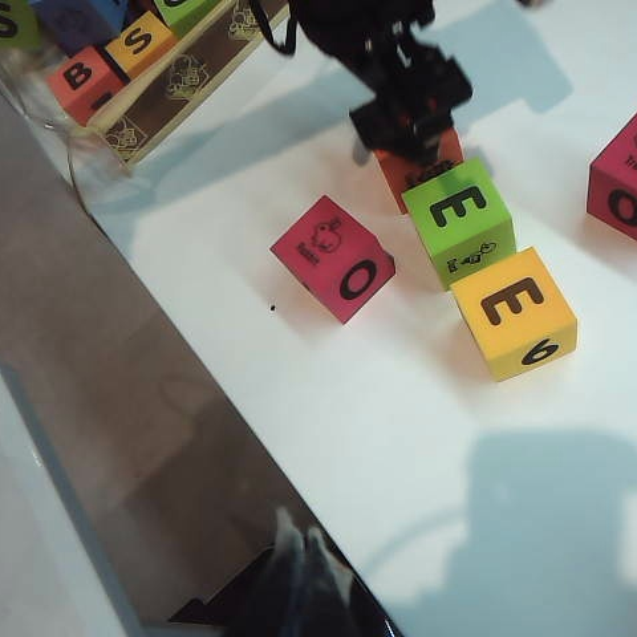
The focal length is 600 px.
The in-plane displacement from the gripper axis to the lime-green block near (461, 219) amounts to 62 millimetres to the right and 53 millimetres down.
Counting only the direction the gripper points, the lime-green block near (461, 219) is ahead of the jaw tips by 267 millimetres.
